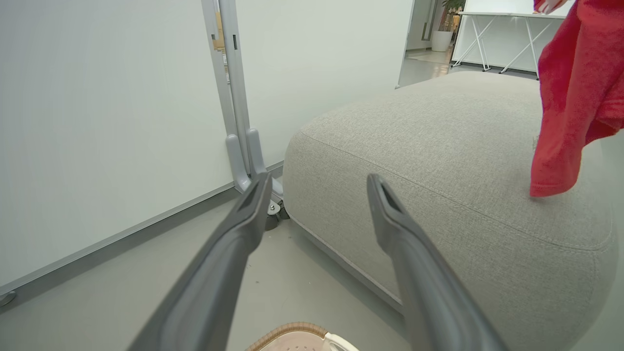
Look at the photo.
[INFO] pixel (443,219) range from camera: 13 in.
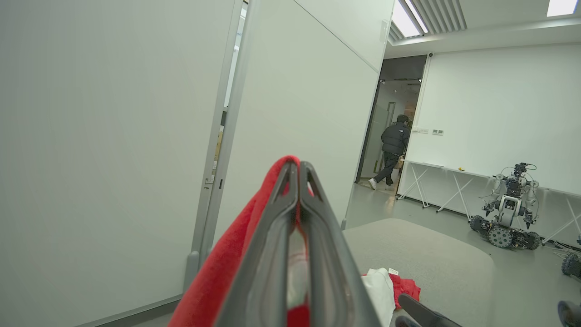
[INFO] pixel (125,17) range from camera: 21 in.
